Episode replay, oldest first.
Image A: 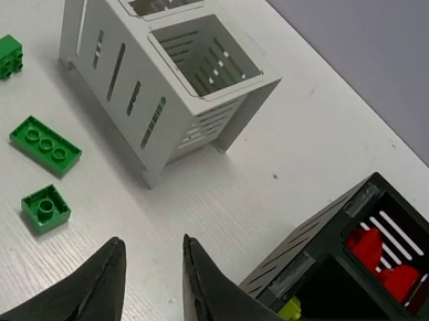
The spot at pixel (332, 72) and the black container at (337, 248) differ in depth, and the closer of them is the black container at (337, 248).
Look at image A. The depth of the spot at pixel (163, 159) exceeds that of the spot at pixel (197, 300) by 30.7 cm.
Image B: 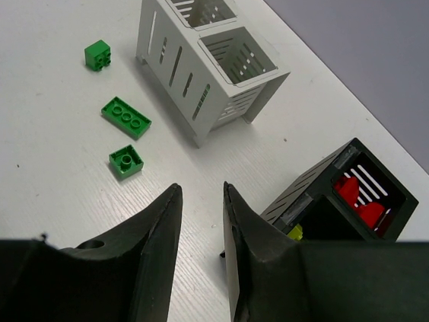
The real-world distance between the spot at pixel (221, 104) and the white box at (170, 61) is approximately 10.7 cm.
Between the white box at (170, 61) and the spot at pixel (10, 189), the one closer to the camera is the spot at pixel (10, 189).
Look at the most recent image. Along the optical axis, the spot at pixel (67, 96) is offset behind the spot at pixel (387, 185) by 5.6 cm.
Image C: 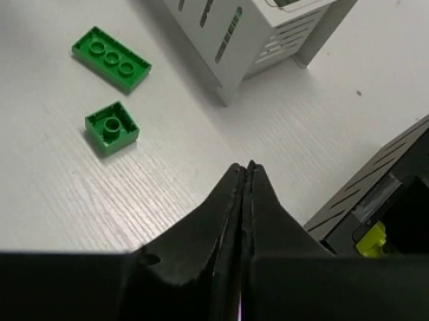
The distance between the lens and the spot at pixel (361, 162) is 45.6 cm.
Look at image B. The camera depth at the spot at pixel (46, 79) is 41.6 cm.
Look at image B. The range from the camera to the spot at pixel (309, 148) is 50.8 cm.
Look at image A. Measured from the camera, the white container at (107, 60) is 40.7 cm away.
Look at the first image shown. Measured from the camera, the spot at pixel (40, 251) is 36.8 cm away.
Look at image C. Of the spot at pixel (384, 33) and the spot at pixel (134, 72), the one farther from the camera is the spot at pixel (384, 33).
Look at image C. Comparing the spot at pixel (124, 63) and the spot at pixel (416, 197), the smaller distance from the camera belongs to the spot at pixel (416, 197).
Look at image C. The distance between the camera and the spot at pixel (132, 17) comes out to 45.4 cm.
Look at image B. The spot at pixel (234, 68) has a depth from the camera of 43.7 cm.
